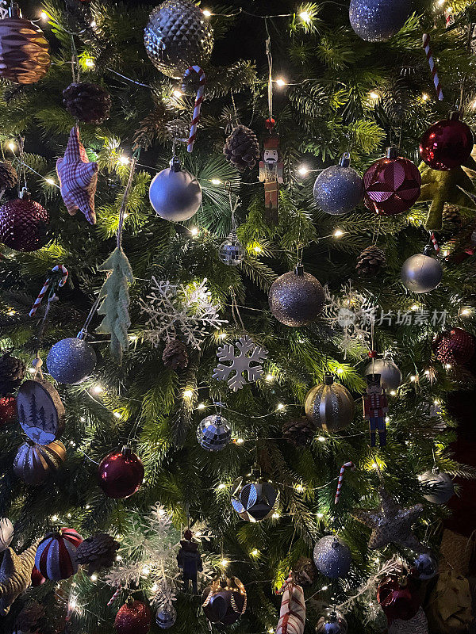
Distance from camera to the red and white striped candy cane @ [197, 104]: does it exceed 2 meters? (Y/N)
N.
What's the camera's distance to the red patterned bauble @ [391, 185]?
0.981 meters.
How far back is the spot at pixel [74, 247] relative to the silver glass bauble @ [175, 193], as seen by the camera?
0.183 meters.
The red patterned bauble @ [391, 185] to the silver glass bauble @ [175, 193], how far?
0.297 meters.
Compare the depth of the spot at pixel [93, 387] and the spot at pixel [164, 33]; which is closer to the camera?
The spot at pixel [164, 33].
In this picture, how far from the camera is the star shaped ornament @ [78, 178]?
0.940 meters.
